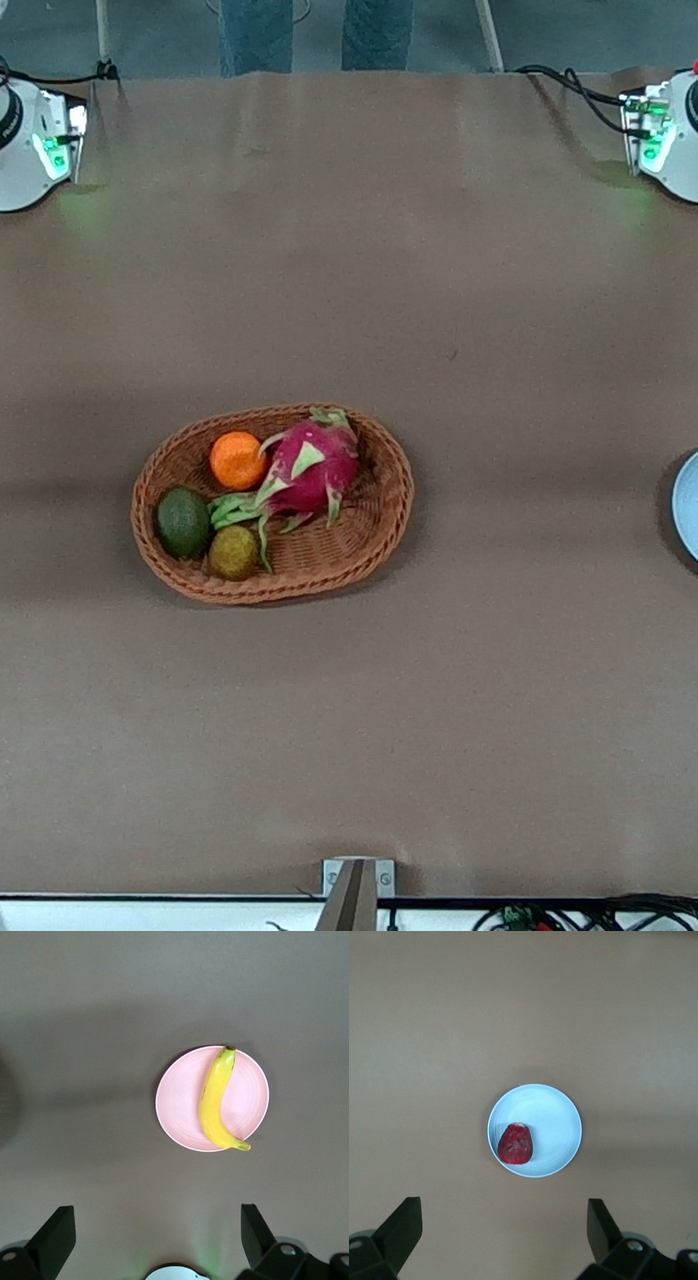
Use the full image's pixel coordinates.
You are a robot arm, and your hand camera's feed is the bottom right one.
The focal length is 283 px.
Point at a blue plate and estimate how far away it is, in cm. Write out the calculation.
Pixel: (553, 1120)
Edges: (487, 1130), (582, 1130)
Size in pixels = 582 - 487 = 95 px
Real size ≈ 20.0 cm
Distance from the camera = focal length × real size / size in pixels = 283 × 20.0 / 95 = 59.6 cm
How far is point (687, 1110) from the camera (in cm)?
62.0
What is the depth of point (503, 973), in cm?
59.3
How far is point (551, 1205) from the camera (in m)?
0.637
